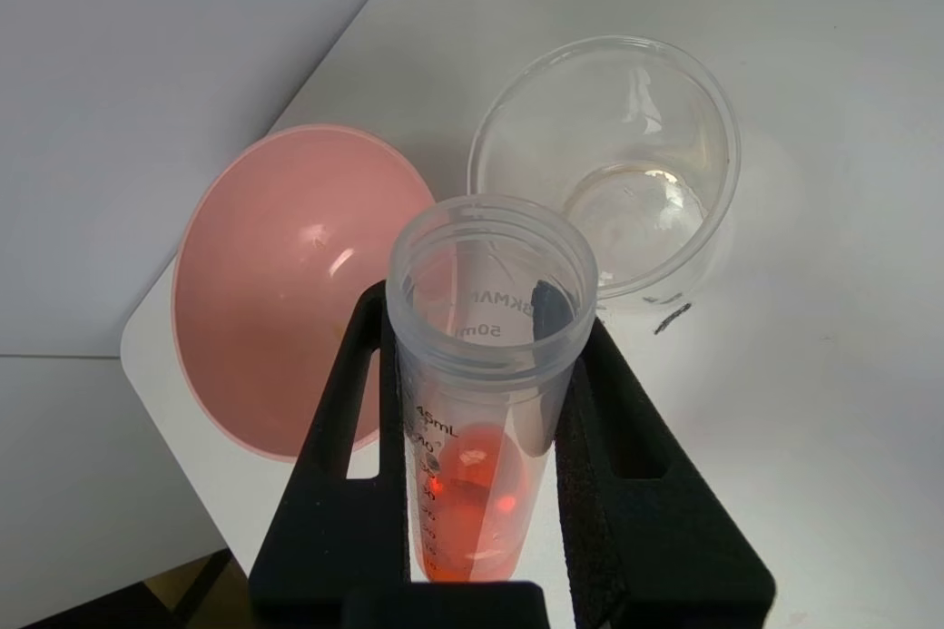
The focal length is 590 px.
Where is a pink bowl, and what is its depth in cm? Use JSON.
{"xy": [304, 211], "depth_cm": 30.9}
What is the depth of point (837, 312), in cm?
24.0
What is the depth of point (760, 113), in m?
0.26
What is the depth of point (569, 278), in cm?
10.5
